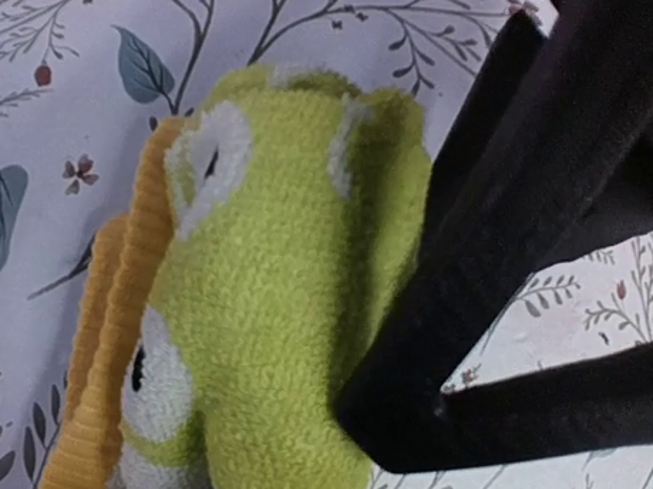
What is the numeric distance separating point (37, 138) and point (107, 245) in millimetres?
45

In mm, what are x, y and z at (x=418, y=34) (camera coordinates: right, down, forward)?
(34, -74, 160)

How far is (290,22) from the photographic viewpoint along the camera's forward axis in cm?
14.8

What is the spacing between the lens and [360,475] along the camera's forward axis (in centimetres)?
7.1

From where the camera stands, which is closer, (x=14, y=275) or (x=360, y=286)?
(x=360, y=286)

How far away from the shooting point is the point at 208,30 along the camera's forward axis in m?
0.140

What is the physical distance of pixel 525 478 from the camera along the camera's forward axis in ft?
0.413

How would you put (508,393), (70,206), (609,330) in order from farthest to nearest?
1. (609,330)
2. (70,206)
3. (508,393)

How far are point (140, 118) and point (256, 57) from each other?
4.1 cm

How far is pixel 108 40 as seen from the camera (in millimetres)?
132

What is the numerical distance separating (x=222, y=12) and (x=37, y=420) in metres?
0.133

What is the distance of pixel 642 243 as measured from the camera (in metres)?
0.161

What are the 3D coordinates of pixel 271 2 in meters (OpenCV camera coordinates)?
(-0.017, -0.082, 0.149)

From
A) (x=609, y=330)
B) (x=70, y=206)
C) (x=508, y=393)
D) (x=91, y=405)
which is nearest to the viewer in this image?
(x=508, y=393)

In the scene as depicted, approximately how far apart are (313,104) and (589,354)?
0.416 ft

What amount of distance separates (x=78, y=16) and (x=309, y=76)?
10.4 cm

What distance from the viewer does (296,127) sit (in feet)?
0.234

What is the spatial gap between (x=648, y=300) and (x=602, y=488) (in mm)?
70

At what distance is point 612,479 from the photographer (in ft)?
0.436

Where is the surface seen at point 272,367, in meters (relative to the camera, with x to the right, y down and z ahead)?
(-0.007, 0.017, 0.066)

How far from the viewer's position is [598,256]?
15.3 centimetres

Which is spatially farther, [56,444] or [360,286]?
[56,444]

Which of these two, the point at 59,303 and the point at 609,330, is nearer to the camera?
the point at 59,303
